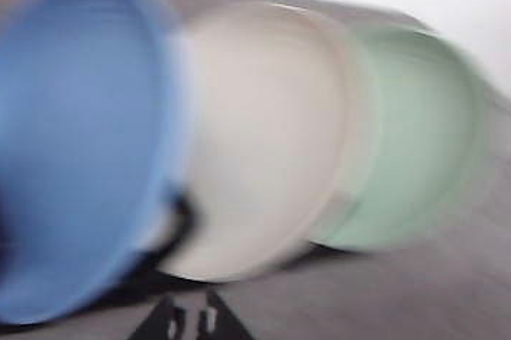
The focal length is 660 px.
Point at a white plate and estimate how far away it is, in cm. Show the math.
Position in the image: (272, 68)
Opposite edges: (256, 273), (279, 5)
Span in the image = sqrt((279 - 256)^2 + (273 - 5)^2) = 269 px
Real span: about 19.4 cm
Depth = focal length * real span / span in the image = 660 * 19.4 / 269 = 47.6 cm
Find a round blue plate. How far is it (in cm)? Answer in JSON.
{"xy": [65, 104], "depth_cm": 42.2}
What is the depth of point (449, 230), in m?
0.682
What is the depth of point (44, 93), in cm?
43.4
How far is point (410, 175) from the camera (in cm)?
54.7
